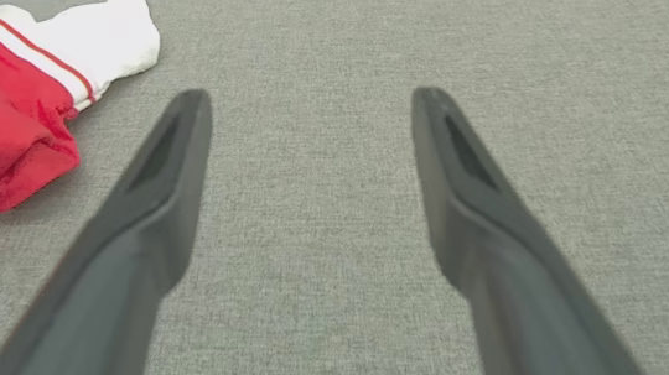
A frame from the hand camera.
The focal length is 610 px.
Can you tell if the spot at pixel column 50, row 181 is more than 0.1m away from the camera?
Yes.
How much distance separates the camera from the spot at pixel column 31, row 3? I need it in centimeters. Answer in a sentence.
The depth of the spot at pixel column 31, row 3 is 45.3cm.
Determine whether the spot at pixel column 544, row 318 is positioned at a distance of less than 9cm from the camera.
Yes.
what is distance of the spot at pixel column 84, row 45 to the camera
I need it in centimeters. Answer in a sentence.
Along the camera's viewing axis, the spot at pixel column 84, row 45 is 34.6cm out.
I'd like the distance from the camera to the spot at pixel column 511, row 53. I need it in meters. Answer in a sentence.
The distance from the camera to the spot at pixel column 511, row 53 is 0.353m.
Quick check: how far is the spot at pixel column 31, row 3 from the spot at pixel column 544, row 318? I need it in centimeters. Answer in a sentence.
In the real scene, the spot at pixel column 31, row 3 and the spot at pixel column 544, row 318 are separated by 49.3cm, point to point.
